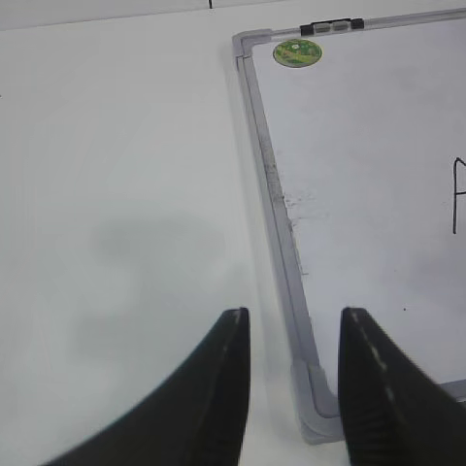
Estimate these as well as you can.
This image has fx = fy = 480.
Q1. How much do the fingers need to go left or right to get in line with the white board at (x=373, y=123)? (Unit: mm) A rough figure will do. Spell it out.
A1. Eighty millimetres right

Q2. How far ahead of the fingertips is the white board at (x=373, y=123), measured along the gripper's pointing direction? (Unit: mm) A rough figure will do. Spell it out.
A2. Three hundred sixty-eight millimetres

